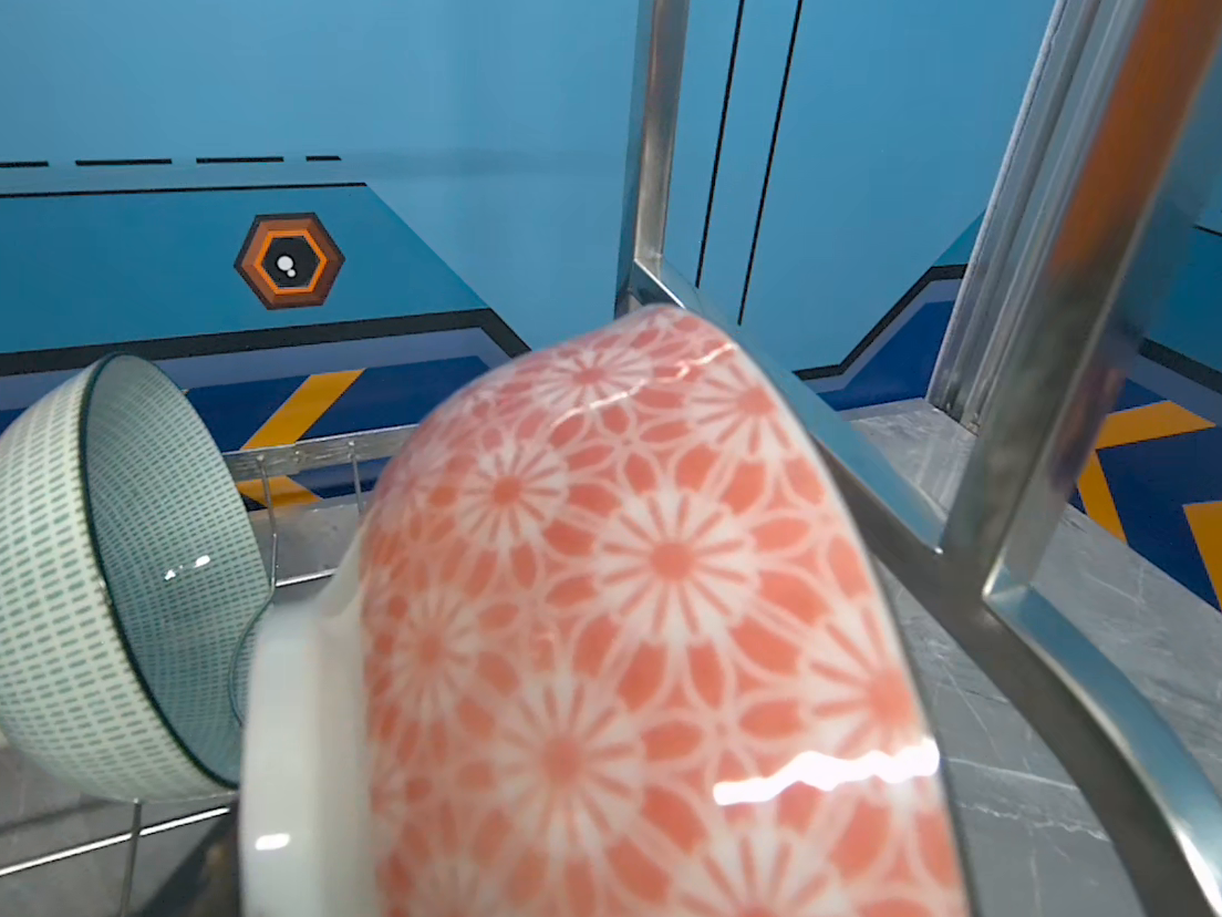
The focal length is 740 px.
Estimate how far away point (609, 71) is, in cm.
36.5
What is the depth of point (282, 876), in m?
0.07
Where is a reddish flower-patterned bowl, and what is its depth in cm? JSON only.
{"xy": [537, 637], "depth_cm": 6.5}
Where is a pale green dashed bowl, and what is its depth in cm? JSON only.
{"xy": [80, 632], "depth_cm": 15.1}
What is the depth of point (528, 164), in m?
0.37
